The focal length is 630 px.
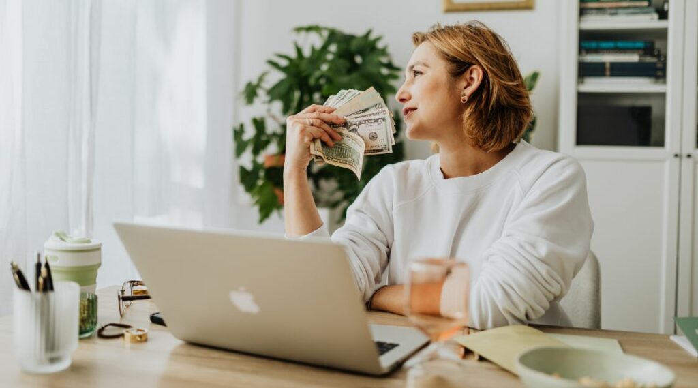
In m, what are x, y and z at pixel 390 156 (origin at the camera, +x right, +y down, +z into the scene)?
(0.20, -0.18, 3.08)

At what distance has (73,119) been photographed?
2121 mm

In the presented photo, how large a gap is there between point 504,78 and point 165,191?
175 cm

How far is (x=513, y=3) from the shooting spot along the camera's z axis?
123 inches

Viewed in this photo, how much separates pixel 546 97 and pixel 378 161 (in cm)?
91

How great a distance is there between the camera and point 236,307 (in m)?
0.82

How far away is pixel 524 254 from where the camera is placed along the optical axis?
1.16 m

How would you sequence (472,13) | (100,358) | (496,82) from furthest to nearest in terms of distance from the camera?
(472,13) > (496,82) > (100,358)

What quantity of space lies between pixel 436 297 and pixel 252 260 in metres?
0.22

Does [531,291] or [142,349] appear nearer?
[142,349]

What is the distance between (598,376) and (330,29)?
261cm

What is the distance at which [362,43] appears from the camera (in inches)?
120

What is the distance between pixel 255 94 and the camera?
311 centimetres

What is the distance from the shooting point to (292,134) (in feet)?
4.97

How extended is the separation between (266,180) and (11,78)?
4.49ft

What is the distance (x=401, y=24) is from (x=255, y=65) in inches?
34.1

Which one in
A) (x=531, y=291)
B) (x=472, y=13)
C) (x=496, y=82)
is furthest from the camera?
(x=472, y=13)

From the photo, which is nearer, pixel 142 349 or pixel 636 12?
pixel 142 349

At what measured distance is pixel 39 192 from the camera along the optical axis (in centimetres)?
200

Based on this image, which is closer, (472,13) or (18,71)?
(18,71)

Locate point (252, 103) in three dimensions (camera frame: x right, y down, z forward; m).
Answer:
(-0.49, -0.46, 3.16)

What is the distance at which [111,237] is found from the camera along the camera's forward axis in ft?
7.83

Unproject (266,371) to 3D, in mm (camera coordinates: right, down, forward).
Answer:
(-109, 232, 823)
